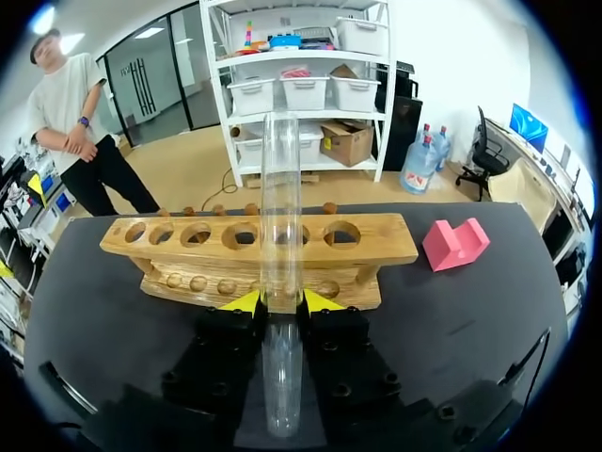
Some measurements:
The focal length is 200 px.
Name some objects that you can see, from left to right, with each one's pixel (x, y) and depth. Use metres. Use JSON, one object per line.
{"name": "wooden test tube rack", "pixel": [203, 261], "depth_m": 0.108}
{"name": "white metal shelf", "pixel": [234, 120], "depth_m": 1.178}
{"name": "white metal shelf", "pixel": [247, 165], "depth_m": 1.491}
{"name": "white plastic storage bin", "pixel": [254, 96], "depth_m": 1.064}
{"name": "white metal shelf", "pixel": [264, 56], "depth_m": 0.876}
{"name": "white plastic storage bin", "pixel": [305, 93], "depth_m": 1.043}
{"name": "white plastic storage bin", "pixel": [310, 134], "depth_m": 1.310}
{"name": "cardboard box", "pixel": [349, 142], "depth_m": 1.258}
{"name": "white plastic storage bin", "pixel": [359, 95], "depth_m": 1.022}
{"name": "large blue water bottle", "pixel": [421, 160], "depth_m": 1.185}
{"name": "large blue water bottle", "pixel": [441, 143], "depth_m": 1.373}

